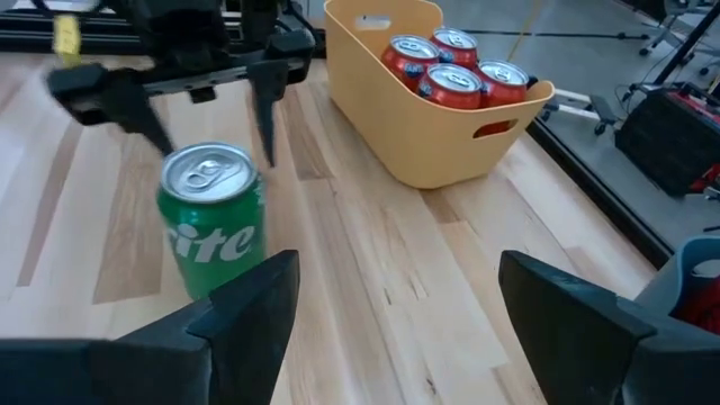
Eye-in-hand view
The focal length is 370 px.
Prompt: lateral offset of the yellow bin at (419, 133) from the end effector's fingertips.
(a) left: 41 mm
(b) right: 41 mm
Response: b

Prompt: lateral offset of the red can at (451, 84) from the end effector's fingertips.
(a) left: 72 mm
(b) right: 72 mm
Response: b

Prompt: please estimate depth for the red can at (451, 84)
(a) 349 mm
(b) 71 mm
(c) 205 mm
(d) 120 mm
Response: a

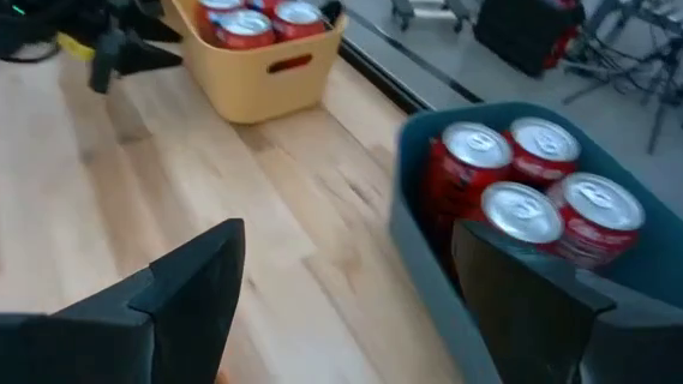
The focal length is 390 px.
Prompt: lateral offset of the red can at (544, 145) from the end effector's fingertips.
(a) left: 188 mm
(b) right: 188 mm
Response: b

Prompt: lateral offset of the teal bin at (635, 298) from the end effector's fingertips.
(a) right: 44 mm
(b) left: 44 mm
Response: a

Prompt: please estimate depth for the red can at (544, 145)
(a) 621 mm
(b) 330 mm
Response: b

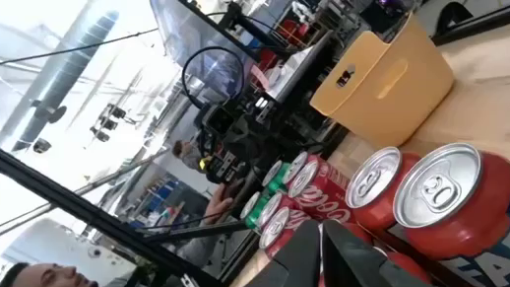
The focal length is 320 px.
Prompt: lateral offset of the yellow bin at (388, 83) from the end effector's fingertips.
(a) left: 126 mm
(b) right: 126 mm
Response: b

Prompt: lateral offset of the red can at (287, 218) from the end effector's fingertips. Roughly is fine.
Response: Left: 12 mm.

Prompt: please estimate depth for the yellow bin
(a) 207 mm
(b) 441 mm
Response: b

